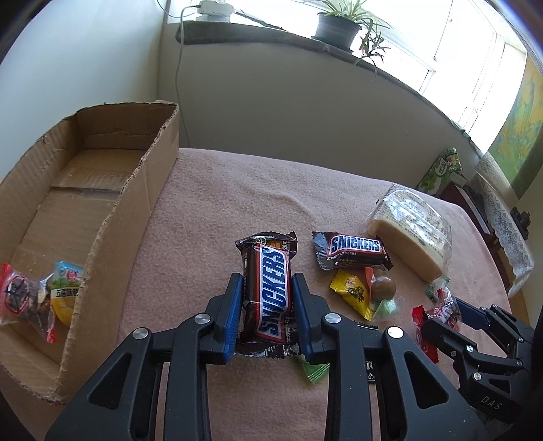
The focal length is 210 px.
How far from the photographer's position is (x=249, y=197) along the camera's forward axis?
0.20m

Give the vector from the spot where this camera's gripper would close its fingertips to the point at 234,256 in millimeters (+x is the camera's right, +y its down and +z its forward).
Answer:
(-25, -12, 24)

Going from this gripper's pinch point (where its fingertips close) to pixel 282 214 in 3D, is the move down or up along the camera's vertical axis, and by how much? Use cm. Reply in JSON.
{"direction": "up", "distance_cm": 4.5}

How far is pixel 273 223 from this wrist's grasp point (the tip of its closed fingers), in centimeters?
6.5

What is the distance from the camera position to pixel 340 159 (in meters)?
0.71

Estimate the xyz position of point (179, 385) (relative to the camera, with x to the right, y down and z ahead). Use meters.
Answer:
(-0.026, 0.047, 0.044)

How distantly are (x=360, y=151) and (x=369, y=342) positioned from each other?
761mm

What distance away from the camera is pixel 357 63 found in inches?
17.18

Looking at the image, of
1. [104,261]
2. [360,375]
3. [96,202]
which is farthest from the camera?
[96,202]

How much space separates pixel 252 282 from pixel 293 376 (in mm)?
70

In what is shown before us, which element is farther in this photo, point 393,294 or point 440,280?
point 440,280

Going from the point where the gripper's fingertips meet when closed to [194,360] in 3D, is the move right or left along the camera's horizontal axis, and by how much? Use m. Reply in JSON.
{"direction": "left", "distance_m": 0.024}

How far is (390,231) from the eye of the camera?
0.612 feet

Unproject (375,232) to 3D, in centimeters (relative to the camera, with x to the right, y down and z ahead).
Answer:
(11.1, 0.8, 19.6)

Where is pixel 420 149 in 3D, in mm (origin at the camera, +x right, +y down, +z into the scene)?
(652, -325, 667)

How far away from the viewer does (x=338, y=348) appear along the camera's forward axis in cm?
6.2

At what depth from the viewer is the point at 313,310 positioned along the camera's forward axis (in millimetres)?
84

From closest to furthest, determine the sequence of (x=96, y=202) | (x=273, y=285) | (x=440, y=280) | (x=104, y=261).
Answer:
(x=104, y=261)
(x=273, y=285)
(x=96, y=202)
(x=440, y=280)

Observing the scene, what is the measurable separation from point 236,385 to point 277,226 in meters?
0.13

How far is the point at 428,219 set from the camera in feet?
0.61

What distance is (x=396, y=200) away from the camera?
200 millimetres

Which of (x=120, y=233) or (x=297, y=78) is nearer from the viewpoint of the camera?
(x=120, y=233)

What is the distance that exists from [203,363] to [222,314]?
0.91 inches

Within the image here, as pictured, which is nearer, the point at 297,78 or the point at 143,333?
the point at 143,333

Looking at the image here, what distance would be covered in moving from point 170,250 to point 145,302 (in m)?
0.04

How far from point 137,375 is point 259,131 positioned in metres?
0.66

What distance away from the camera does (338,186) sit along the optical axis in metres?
0.24
